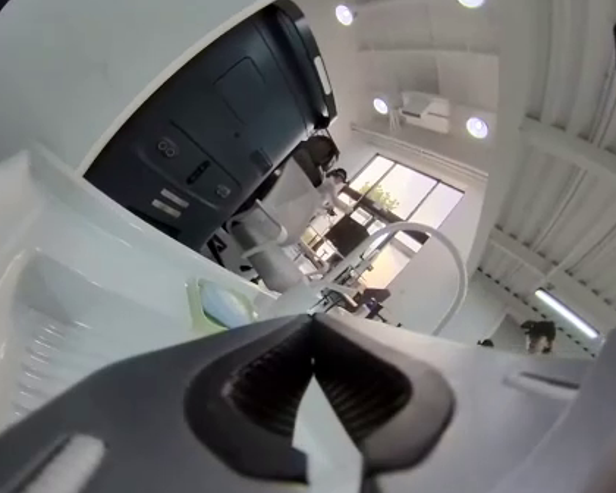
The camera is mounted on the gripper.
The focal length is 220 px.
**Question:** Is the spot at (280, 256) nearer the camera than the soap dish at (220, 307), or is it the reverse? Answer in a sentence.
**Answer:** Checking the spot at (280, 256) against the soap dish at (220, 307), the one with less depth is the soap dish at (220, 307).

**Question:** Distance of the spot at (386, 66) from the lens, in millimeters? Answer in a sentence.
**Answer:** The spot at (386, 66) appears at a camera distance of 4759 mm.

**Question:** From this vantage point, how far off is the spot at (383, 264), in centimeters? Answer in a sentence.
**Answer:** The z-distance from the camera to the spot at (383, 264) is 513.5 cm.

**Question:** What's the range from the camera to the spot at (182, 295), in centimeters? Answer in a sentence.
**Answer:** From where the picture was taken, the spot at (182, 295) is about 27.2 cm away.

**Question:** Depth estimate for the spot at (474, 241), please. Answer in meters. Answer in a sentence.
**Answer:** The depth of the spot at (474, 241) is 3.163 m.

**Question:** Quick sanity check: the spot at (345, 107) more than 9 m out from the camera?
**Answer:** no

